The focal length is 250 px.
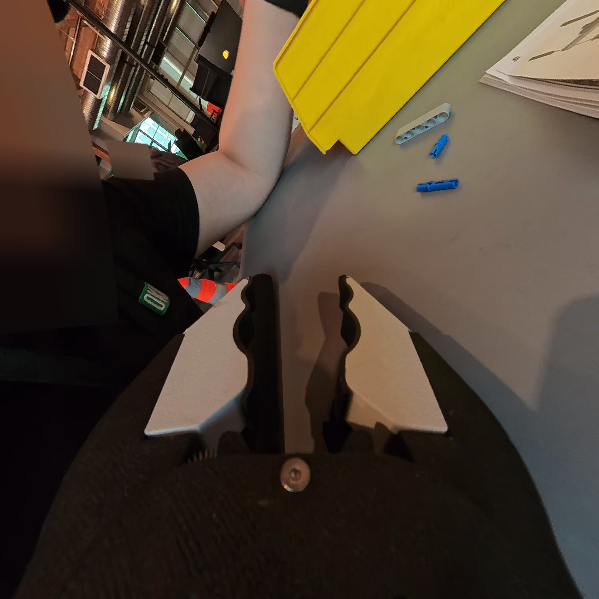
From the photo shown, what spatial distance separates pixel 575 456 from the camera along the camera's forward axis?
0.074 m

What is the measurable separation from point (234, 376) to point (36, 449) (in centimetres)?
17.6

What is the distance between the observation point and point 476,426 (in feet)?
0.205

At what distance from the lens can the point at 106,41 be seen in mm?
4476

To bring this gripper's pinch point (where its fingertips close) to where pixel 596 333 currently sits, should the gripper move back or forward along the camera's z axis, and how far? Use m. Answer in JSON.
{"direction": "back", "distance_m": 0.072}

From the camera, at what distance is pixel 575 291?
0.293 ft

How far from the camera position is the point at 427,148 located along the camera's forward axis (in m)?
0.177

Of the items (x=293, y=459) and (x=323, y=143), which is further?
(x=323, y=143)

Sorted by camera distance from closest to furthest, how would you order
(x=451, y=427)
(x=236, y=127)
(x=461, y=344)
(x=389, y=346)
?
(x=451, y=427)
(x=389, y=346)
(x=461, y=344)
(x=236, y=127)

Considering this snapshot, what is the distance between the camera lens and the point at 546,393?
0.277 ft

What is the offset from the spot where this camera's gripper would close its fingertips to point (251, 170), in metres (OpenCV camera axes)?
(-0.064, -0.162, 0.188)

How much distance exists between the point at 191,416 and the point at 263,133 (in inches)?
13.16

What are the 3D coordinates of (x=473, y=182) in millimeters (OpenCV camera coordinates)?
(96, -64, 138)

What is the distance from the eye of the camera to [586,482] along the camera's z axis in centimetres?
7.1

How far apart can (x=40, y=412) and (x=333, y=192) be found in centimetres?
28.6

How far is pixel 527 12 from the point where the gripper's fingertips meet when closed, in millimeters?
224

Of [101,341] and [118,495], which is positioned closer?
[118,495]

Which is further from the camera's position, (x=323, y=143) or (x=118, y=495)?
(x=323, y=143)

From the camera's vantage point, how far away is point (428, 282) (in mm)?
133

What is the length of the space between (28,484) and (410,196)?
29.4 centimetres

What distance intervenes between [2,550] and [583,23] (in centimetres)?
39.6

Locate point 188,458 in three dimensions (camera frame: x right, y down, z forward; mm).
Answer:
(-26, 37, 59)

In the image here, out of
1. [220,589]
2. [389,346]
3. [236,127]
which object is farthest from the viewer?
[236,127]

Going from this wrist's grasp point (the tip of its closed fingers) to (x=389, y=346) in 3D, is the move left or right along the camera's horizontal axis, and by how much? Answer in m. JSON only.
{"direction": "right", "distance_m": 0.033}

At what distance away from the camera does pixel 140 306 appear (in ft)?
0.768

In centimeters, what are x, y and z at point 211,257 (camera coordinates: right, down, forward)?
(-93.1, -44.5, 264.7)

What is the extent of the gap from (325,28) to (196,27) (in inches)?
289.35
